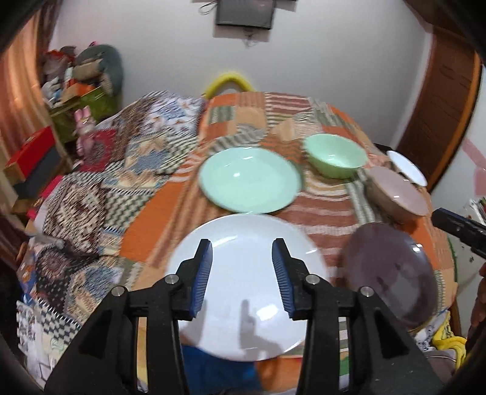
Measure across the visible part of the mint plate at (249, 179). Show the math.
Physical size ≈ 19.1 cm
Edges: (198, 180), (301, 180)
Apparent size = 301 − 198 = 103 px
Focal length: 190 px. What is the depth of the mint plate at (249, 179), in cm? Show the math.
Depth = focal length × physical size ÷ apparent size = 190 × 19.1 ÷ 103 = 35.2 cm
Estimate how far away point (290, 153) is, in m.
0.421
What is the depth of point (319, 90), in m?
1.357
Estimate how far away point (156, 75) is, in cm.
111.6
